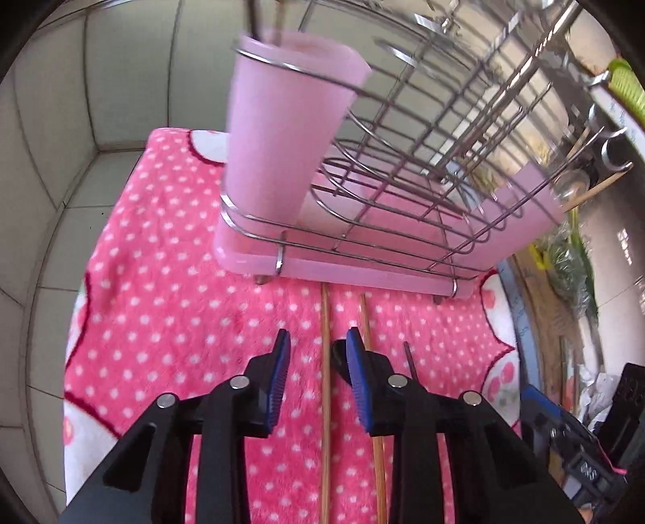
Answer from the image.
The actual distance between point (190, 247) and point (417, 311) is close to 221 mm.
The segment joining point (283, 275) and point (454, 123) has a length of 1114 mm.
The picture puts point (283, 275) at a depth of 177 mm.
